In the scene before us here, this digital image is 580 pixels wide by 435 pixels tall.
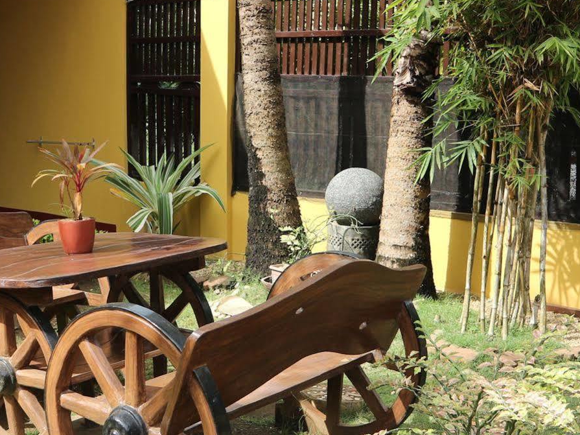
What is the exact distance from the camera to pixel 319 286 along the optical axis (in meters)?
3.12

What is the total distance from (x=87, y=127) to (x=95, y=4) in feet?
3.76

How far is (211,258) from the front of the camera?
26.9ft

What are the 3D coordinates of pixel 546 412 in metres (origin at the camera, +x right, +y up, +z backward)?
(0.81, -0.61, -2.84)

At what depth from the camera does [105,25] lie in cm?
867

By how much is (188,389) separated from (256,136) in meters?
4.57

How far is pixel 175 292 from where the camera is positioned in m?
7.30

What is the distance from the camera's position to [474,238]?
5952 millimetres

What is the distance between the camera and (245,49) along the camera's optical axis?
24.0 ft

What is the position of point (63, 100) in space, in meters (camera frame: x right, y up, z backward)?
(-2.21, 1.15, -9.13)

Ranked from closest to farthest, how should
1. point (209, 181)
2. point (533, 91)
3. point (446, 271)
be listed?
1. point (533, 91)
2. point (446, 271)
3. point (209, 181)

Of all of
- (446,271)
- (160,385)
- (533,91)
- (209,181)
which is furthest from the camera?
(209,181)

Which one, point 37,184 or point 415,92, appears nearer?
point 415,92

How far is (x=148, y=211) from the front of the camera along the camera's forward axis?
7.61 m

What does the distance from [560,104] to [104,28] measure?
4618 mm

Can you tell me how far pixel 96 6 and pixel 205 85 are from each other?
1.55m

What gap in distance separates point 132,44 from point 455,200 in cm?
360

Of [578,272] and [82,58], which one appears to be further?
[82,58]

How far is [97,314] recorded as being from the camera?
3104 millimetres

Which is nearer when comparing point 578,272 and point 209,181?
point 578,272

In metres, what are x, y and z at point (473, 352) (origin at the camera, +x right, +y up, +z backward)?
(1.09, -0.80, -5.38)

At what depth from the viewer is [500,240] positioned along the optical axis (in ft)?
19.0

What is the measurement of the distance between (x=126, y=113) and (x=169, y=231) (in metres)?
1.53
